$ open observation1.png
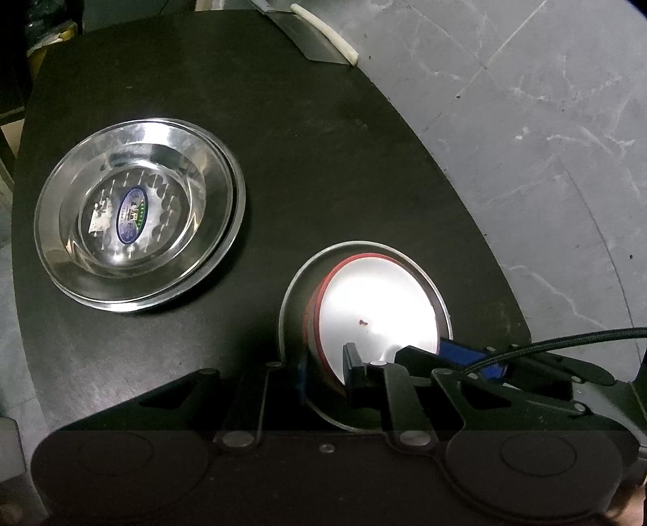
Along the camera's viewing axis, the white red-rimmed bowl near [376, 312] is 18.2 cm out.
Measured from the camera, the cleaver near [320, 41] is 39.1 cm away.
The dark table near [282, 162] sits 27.2 cm from the camera.
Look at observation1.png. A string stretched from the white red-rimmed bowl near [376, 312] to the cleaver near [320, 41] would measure 46.7 cm.
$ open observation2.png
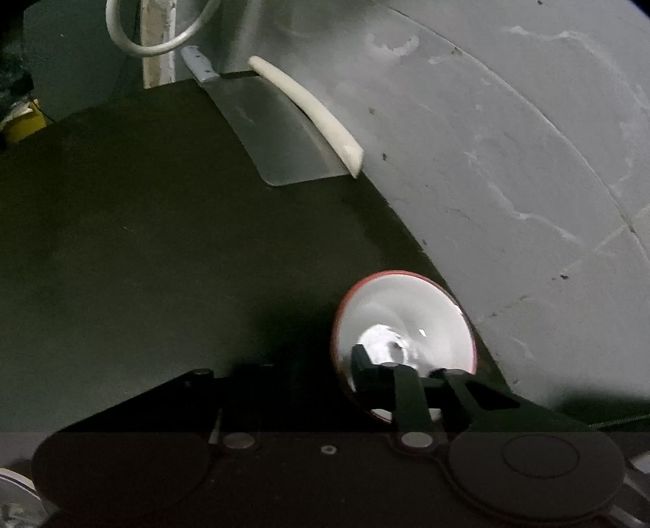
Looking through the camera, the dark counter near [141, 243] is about 17.6 cm away.
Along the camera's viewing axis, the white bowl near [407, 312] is 18.7 cm out.
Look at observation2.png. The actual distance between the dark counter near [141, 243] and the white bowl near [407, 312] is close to 18.1 cm.
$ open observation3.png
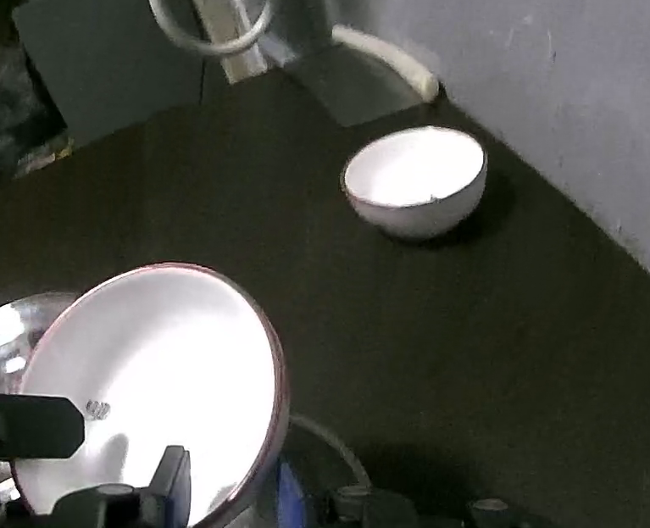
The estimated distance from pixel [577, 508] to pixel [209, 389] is 15.5 cm.
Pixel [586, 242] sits 33.8 cm from the camera.
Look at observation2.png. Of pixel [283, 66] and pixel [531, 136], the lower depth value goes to pixel [531, 136].
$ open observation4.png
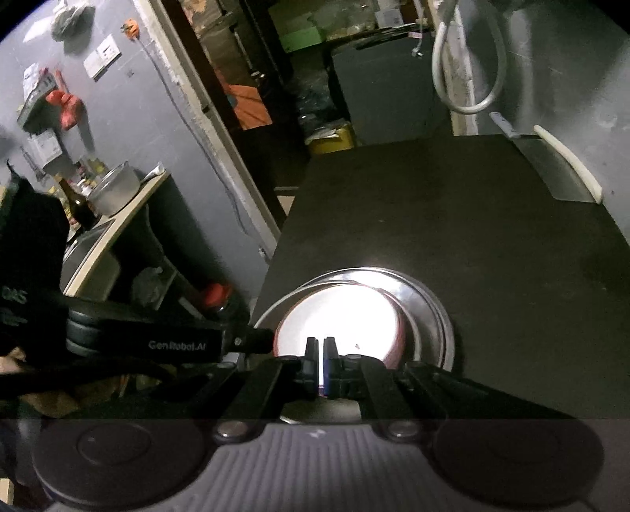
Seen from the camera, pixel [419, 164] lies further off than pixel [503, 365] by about 22.9 cm.
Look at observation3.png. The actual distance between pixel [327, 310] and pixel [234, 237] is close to 11.6 cm.
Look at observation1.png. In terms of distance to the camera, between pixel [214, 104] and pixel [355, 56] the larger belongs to pixel [355, 56].
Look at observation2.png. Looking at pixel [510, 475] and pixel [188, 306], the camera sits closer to pixel [510, 475].
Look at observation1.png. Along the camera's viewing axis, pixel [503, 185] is 30.9 cm out.
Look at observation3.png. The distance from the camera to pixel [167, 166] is 56.4 cm.
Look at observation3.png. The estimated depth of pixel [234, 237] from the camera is 43.8 cm.
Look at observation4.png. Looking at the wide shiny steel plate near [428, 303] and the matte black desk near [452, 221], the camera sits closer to the wide shiny steel plate.
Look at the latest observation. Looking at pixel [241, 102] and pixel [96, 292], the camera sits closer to pixel [96, 292].
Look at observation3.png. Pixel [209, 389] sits 17.4 cm from the camera.
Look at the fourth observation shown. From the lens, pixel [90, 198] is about 78.6 cm away.
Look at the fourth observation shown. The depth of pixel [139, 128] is 78.1 cm.
